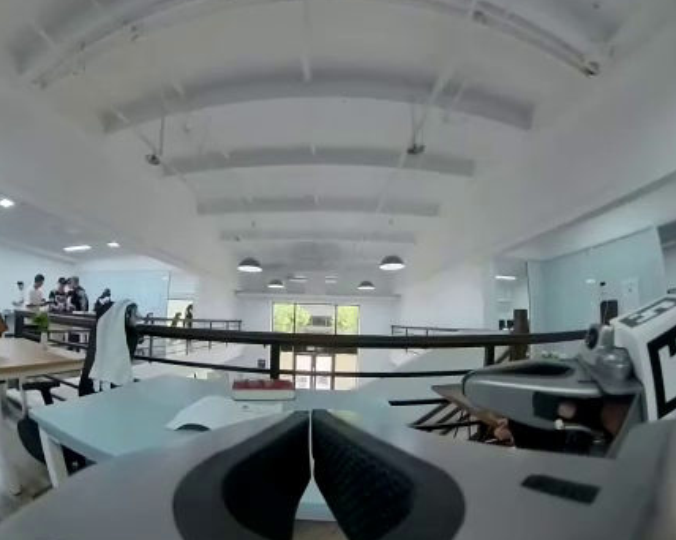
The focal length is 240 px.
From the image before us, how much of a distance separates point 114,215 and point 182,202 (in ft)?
6.614

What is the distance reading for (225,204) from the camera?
5428 mm

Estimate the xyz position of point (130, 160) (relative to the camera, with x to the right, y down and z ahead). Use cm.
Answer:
(-359.0, -209.6, 317.0)

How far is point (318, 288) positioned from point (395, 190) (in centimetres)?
386.1

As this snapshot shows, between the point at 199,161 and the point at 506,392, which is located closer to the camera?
the point at 506,392

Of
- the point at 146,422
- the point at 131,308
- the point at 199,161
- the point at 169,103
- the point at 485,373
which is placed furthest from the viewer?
the point at 199,161

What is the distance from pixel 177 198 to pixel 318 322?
210.20 inches

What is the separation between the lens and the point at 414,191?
522.5 centimetres

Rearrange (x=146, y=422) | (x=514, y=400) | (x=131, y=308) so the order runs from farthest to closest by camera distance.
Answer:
(x=131, y=308) → (x=146, y=422) → (x=514, y=400)

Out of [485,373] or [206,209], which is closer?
[485,373]

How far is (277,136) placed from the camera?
3640 millimetres

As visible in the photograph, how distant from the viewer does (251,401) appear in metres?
0.877

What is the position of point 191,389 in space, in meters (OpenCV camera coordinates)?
(-0.722, 0.585, 0.952)

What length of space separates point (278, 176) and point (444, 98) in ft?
10.729

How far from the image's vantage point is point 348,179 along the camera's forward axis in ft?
15.913

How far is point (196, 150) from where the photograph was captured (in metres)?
3.645

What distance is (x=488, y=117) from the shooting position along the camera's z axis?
270.5 centimetres

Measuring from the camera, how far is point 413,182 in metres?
4.895

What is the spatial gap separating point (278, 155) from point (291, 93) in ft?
5.222

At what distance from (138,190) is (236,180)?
196.8 cm

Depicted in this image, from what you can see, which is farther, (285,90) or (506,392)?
(285,90)

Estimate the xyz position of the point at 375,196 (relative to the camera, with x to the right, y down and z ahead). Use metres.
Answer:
(0.867, -1.707, 5.480)

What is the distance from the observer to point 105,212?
2781 mm
